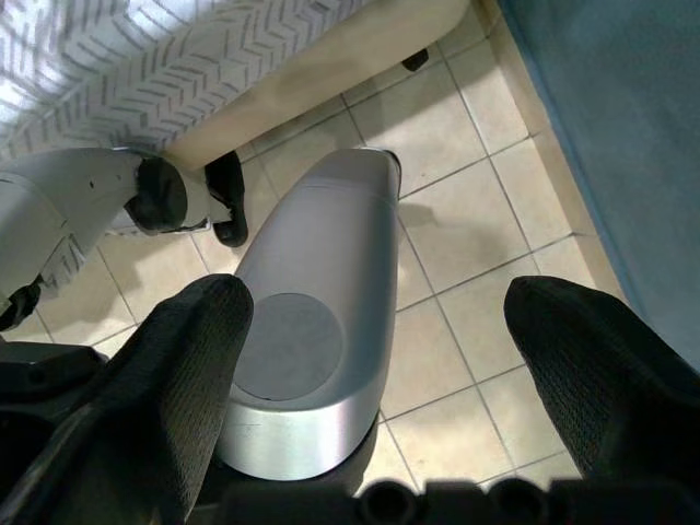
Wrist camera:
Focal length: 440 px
If I'm looking through this camera, how far away is the tiled floor at (459, 219)?
A. 73.3 centimeters
B. 116.3 centimeters
C. 46.2 centimeters
Answer: A
Is the spot at pixel (566, 376) farther from the camera than the spot at pixel (321, 35), or is it the other way around?
A. the spot at pixel (566, 376)
B. the spot at pixel (321, 35)
Answer: B
Which object has the greater depth, the spot at pixel (555, 325) or the spot at pixel (112, 190)?
A. the spot at pixel (112, 190)
B. the spot at pixel (555, 325)
Answer: A
